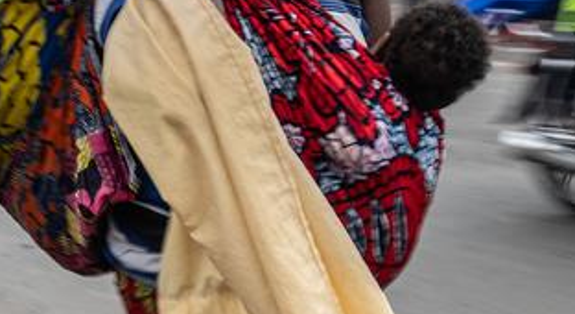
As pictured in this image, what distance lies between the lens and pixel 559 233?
4.73 metres

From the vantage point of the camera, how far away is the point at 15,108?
5.70ft

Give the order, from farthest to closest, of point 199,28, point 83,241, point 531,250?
1. point 531,250
2. point 83,241
3. point 199,28

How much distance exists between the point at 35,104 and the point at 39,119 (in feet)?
0.09

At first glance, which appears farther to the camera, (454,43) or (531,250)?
(531,250)

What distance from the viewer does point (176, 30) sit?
1.47 metres

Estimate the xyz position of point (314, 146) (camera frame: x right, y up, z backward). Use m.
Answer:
(0.04, 0.01, -1.59)

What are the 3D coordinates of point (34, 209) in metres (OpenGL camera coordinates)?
(-0.38, -0.08, -1.85)

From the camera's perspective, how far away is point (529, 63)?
15.6ft

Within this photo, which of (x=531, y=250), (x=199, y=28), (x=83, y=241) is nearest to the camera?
(x=199, y=28)

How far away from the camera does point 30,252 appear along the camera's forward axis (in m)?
4.65

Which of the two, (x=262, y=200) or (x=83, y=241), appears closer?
(x=262, y=200)

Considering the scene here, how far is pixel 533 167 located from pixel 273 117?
401 centimetres

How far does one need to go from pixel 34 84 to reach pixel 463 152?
15.2ft

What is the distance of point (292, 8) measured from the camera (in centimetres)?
158

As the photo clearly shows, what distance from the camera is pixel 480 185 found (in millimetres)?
5478

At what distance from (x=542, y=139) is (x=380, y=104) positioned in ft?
10.7

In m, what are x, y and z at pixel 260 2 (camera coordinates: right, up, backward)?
(-0.03, 0.20, -1.57)

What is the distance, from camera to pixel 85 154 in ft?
5.53

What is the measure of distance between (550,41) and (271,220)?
3.36m

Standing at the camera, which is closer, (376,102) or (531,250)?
(376,102)

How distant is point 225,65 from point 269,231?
208 millimetres

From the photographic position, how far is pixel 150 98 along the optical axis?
1479 mm
